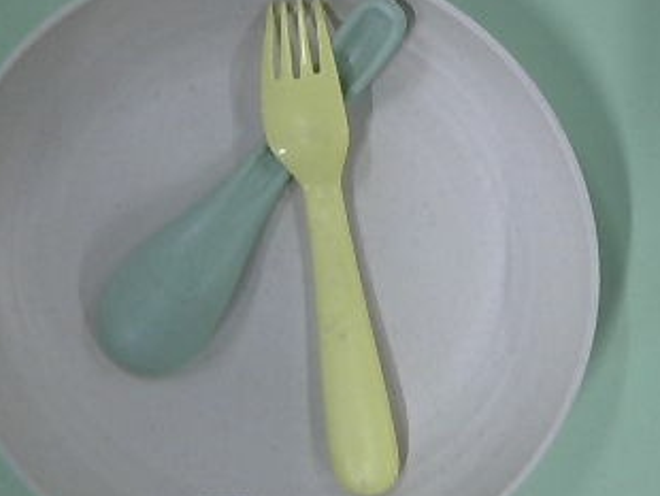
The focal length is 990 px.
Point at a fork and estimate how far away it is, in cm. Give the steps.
Pixel: (303, 98)
Edge pixels: (285, 2), (367, 493)
Apparent size = sqrt((367 - 285)^2 + (493 - 2)^2) = 498 px
True size: about 15.9 cm
Distance = focal length * true size / apparent size = 990 * 15.9 / 498 = 31.6 cm
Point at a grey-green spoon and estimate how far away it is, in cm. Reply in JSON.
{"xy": [165, 301], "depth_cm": 31.7}
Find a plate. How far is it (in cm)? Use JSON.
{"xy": [122, 109], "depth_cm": 31.0}
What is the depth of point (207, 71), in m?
0.309
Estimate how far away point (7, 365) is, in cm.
31.4
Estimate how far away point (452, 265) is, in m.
0.319
